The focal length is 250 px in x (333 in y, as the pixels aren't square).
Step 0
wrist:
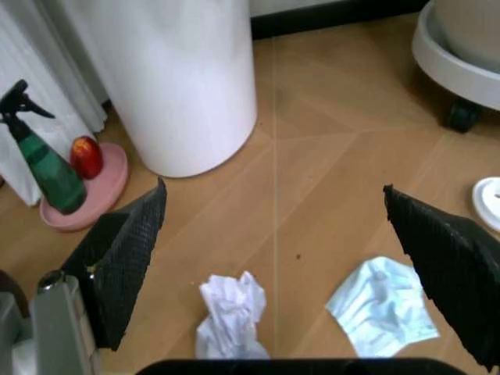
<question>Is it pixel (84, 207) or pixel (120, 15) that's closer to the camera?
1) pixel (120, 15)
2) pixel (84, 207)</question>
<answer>1)</answer>
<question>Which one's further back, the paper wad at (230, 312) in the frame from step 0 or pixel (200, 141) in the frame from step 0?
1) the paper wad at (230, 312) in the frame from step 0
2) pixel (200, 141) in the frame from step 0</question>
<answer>2)</answer>
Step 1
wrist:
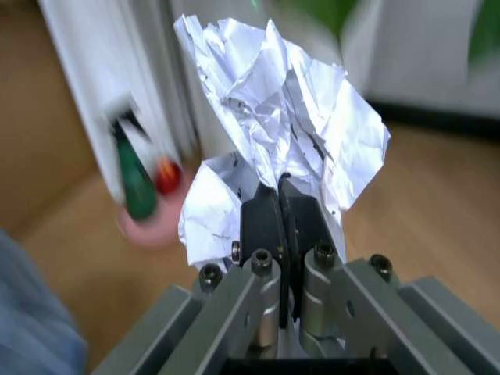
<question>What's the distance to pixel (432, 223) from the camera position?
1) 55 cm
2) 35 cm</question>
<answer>1)</answer>
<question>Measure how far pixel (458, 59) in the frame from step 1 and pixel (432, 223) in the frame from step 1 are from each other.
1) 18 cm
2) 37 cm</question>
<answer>2)</answer>
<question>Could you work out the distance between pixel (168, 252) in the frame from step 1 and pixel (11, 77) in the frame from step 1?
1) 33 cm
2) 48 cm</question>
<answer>2)</answer>
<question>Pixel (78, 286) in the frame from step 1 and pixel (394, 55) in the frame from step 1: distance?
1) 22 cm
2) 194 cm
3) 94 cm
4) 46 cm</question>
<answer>3)</answer>
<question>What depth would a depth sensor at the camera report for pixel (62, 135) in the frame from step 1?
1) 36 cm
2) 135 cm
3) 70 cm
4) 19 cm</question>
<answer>3)</answer>
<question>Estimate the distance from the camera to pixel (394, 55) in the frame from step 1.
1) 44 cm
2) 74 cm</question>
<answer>2)</answer>
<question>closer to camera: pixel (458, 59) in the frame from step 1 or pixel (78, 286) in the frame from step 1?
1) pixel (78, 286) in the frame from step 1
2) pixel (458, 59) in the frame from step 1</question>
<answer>1)</answer>
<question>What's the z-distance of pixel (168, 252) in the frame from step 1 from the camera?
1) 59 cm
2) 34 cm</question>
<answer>1)</answer>
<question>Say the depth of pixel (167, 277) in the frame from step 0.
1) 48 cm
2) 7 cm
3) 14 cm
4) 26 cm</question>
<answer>1)</answer>
